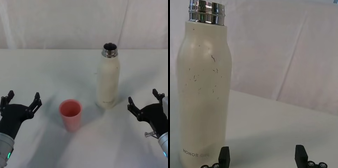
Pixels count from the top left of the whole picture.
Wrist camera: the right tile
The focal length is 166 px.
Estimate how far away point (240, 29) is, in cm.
54.8
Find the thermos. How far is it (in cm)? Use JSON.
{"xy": [203, 95], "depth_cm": 19.6}
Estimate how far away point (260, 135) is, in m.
0.35
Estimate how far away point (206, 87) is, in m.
0.19
